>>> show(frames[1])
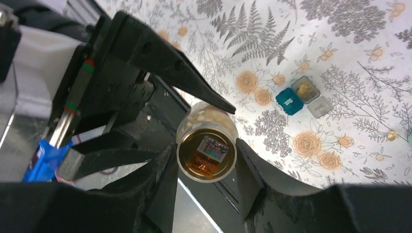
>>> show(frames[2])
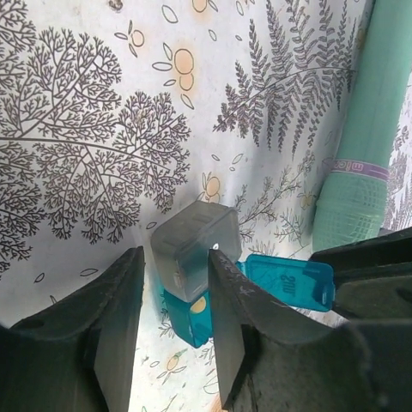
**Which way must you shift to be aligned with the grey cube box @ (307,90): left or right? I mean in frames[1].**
right

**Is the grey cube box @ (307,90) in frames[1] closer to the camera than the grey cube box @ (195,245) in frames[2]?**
no

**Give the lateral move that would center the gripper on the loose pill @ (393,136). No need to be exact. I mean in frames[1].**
right 26cm

